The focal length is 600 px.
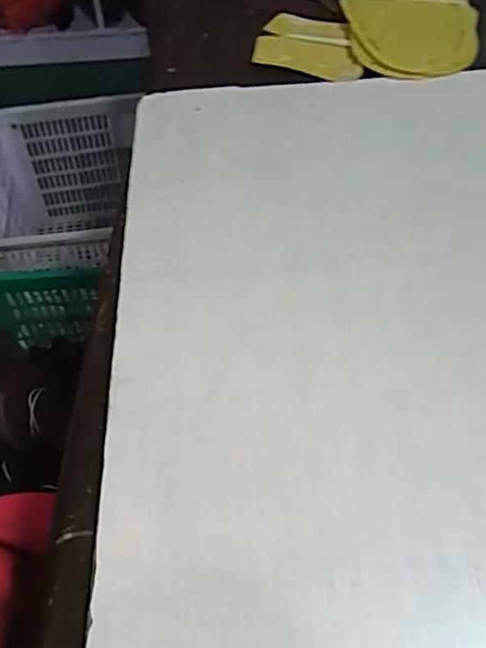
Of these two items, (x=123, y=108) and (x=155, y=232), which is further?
(x=123, y=108)

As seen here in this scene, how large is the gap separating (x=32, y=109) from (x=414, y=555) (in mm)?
1289

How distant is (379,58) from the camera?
46.9 centimetres

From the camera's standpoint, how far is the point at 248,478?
0.252 meters

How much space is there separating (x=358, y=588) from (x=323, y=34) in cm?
43.1

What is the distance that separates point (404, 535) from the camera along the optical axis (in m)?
0.238

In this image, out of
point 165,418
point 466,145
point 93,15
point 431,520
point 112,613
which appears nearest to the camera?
point 112,613

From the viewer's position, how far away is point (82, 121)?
1.332 meters

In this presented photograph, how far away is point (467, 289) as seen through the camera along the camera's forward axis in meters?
0.319

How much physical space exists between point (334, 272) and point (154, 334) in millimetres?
101

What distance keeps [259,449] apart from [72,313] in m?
0.873

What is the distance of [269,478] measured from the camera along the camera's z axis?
252 millimetres

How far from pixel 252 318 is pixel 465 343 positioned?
10.4 centimetres

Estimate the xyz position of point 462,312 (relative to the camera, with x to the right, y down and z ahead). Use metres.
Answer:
(0.111, -0.006, 0.311)

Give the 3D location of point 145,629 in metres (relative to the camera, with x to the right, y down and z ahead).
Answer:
(-0.036, 0.113, 0.214)

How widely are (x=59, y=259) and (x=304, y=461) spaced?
921 mm

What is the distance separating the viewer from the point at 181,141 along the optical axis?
405 millimetres

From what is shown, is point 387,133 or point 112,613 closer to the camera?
point 112,613

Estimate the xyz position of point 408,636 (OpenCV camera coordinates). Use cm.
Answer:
(6.0, 11.4, 21.5)

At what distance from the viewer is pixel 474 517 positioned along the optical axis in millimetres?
243

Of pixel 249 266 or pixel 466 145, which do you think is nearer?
pixel 249 266

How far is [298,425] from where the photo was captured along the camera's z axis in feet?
0.881

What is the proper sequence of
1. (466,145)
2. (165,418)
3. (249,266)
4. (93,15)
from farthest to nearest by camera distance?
(93,15), (466,145), (249,266), (165,418)
